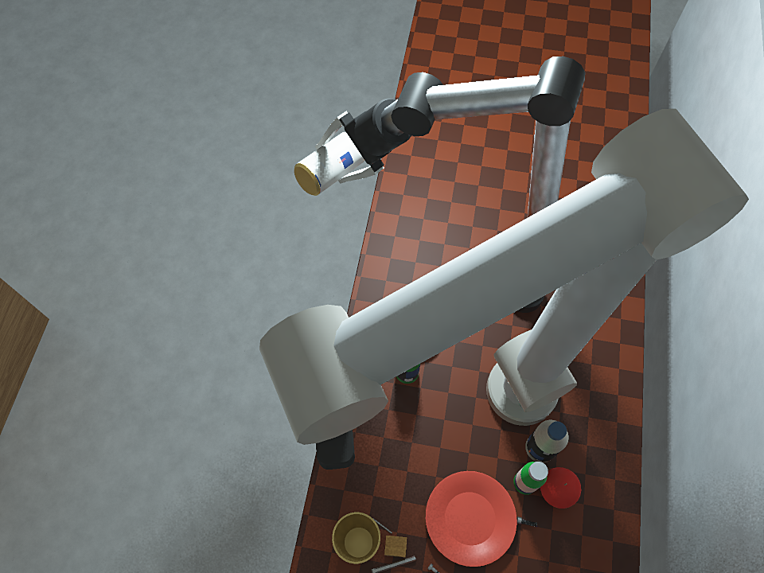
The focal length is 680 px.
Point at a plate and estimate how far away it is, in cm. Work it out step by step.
Location: (471, 518)
Edges: (426, 518), (516, 518)
Apparent size = 516 - 426 = 90 px
Physical size ≈ 16.0 cm
Depth = focal length * physical size / apparent size = 680 * 16.0 / 90 = 120.9 cm
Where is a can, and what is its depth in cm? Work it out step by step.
Location: (327, 165)
Edges: (316, 149), (337, 180)
Apparent size = sqrt((337 - 316)^2 + (180 - 149)^2) = 37 px
Physical size ≈ 6.4 cm
Depth = focal length * physical size / apparent size = 680 * 6.4 / 37 = 117.6 cm
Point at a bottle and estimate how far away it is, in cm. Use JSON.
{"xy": [547, 441], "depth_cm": 116.0}
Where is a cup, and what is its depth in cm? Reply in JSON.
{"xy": [356, 537], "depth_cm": 120.1}
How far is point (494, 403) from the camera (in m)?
1.27
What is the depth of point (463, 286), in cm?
67.0
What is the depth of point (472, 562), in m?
1.17
